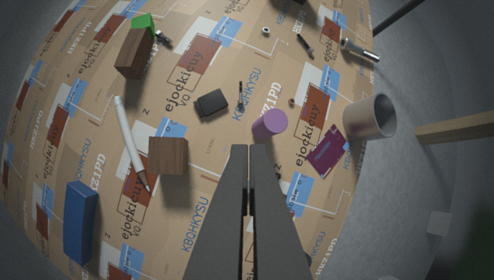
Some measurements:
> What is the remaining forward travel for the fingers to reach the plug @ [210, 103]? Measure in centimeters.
Approx. 15.6 centimeters
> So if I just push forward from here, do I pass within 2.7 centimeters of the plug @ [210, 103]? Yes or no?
No
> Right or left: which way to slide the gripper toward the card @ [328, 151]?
Right
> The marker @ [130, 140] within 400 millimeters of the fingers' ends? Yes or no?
Yes
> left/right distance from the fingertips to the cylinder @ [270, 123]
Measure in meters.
0.024 meters right
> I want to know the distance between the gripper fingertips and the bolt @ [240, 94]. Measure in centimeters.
Approx. 17.4 centimeters
